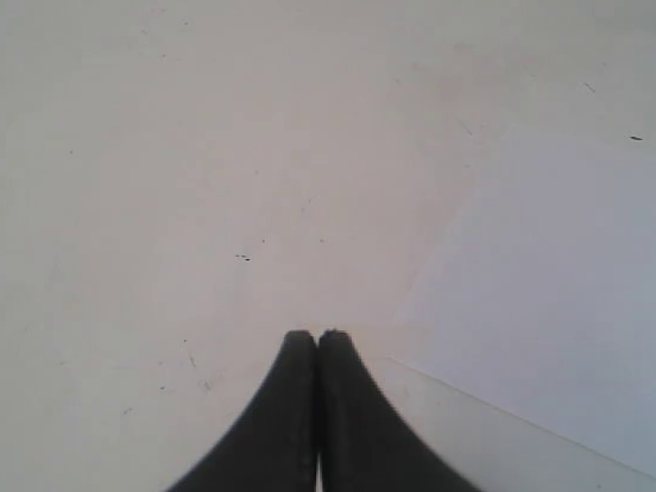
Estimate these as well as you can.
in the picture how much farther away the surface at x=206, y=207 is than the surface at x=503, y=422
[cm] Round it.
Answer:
10
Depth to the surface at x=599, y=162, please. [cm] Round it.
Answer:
37
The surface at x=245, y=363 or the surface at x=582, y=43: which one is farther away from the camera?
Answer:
surface at x=582, y=43
